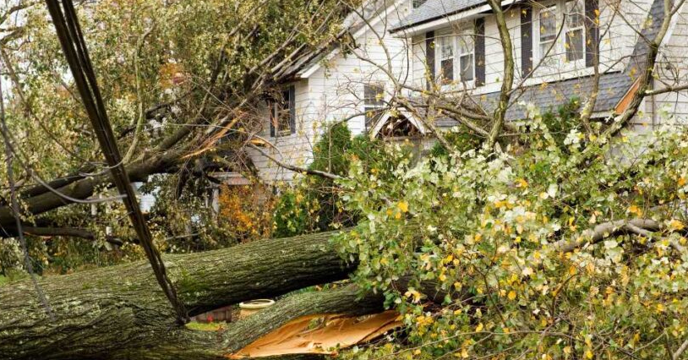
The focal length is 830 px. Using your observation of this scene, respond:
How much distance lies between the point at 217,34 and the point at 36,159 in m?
4.68

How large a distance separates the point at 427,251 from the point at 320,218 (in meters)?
10.1

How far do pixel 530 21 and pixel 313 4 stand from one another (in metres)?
4.30

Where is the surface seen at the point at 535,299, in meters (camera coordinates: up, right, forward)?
(-0.95, 1.52, 6.54)

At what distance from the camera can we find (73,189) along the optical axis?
13.3 metres

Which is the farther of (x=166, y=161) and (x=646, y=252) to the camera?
(x=166, y=161)

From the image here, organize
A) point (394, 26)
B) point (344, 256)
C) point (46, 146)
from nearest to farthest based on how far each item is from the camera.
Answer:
point (344, 256)
point (46, 146)
point (394, 26)

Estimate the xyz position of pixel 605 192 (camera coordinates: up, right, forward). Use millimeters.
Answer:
(-106, 2261, 7127)

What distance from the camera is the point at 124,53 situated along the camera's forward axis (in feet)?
48.1

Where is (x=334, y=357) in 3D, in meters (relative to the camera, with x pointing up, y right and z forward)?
(-1.74, -0.09, 8.08)

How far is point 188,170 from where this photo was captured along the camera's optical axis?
16536 millimetres

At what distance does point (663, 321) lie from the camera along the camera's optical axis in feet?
21.7

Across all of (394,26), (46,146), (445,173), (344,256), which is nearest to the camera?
(445,173)

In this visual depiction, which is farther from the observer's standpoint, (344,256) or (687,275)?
(344,256)

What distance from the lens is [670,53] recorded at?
13219mm

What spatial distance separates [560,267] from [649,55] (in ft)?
10.2

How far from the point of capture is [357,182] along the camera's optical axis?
7.62 m

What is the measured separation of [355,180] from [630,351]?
110 inches

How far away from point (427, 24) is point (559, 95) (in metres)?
6.94

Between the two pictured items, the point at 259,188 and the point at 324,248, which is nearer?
the point at 324,248

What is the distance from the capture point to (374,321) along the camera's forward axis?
29.1 ft

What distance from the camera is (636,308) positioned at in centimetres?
558

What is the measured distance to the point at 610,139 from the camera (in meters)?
7.28
